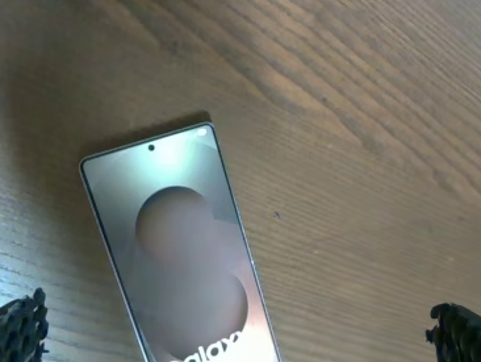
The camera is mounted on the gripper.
(1) In the approach direction, what's the distance between the fingertips and the phone @ column 157, row 181? [millimetres] Digits only.
Solution: 138
(2) How far laterally do the gripper fingers have to travel to be aligned with the phone @ column 157, row 181? [millimetres]
Solution: 50 left
